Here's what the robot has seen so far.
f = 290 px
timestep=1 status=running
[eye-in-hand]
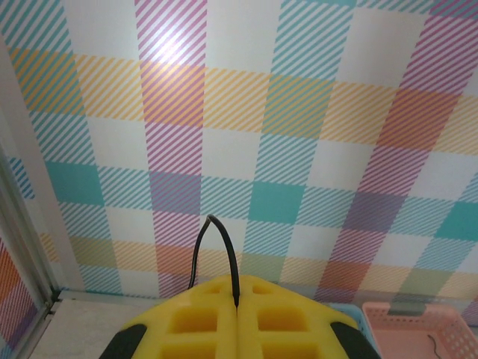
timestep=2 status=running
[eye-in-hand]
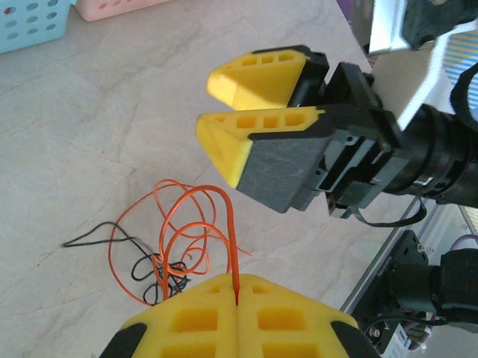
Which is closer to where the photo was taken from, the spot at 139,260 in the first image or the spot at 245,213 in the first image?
the spot at 245,213 in the first image

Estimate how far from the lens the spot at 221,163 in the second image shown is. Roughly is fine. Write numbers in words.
one hundred fifty-three millimetres

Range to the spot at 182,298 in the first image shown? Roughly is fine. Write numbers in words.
seventy-four millimetres

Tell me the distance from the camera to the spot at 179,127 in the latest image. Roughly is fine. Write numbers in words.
three hundred eight millimetres

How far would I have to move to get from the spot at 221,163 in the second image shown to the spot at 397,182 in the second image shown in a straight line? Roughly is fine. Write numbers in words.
one hundred five millimetres

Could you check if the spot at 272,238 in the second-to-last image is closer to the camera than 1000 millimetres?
yes

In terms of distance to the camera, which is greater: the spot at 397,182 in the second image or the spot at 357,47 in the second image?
the spot at 357,47 in the second image

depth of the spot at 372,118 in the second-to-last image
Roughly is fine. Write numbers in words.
four hundred twenty millimetres

